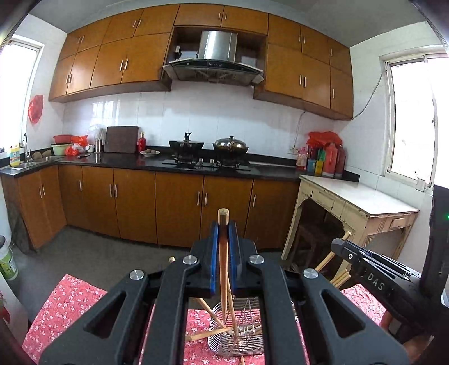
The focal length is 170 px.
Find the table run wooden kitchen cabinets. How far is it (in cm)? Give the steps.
Position in the image: (180, 208)
Opposite edges: (155, 208), (201, 211)
Span in pixels = √((201 − 155)² + (211 − 208)²) = 46 px
Actual span ≈ 35.9 cm
Distance from the camera = focal length × actual span ÷ span in pixels = 170 × 35.9 ÷ 46 = 132.7 cm
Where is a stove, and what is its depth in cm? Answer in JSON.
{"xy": [208, 165], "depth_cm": 135.6}
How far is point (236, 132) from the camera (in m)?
1.706
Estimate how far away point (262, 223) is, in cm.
138.2
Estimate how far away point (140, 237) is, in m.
1.327
